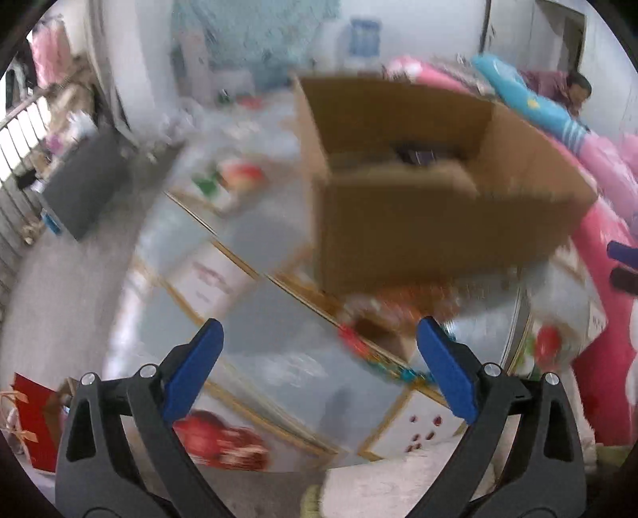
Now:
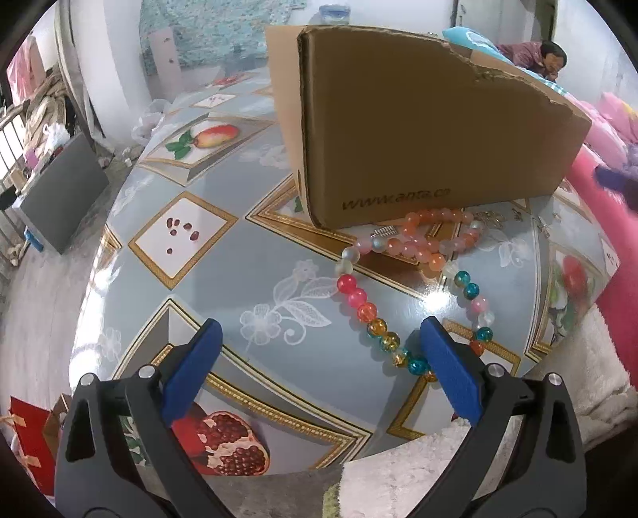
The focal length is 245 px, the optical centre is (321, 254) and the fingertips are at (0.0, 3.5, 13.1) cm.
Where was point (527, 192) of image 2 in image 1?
[520, 261]
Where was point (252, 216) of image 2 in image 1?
[273, 277]
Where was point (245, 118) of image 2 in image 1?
[272, 161]
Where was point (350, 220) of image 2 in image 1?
[352, 291]
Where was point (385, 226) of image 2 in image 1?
[379, 298]
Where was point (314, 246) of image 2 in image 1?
[321, 311]
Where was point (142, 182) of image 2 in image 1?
[171, 215]
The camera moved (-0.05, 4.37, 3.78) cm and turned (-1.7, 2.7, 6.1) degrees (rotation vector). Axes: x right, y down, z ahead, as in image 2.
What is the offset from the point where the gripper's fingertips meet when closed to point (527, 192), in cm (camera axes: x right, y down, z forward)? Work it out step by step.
Match in image 1: (520, 261)
Lens distortion: too large to triangulate
Estimated depth ≈ 17.9 cm
Right of the camera ≈ 21.1 cm
Down from the camera ≈ -6.3 cm
Offset = (right, down, depth) - fingertips = (21.1, -6.3, 17.9) - (0.0, 3.5, 13.1) = (21.1, -9.8, 4.8) cm
Between the fingers? no
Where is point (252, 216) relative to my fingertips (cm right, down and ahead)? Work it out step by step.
Match in image 1: (273, 277)
Lens distortion: small
Without the rotation = (273, 277) rotated by (1.7, -2.7, -6.1) degrees = (263, 276)
Shift in y = 276 - 216 = 60 px
Pixels from centre = 276 - 254 = 22 px
Depth = (focal length · move down - pixels from centre · move ahead) / shift = (245 · 4.37 - 22 · 3.78) / 60 = (1070.65 - 83.16) / 60 = 987.49 / 60 = 16.5 cm
Right of the camera ≈ -4.8 cm
Down from the camera ≈ -2.6 cm
Offset = (right, down, depth) - fingertips = (-4.8, -2.6, 16.5) - (0.0, 3.5, 13.1) = (-4.8, -6.1, 3.4) cm
Between the fingers? no
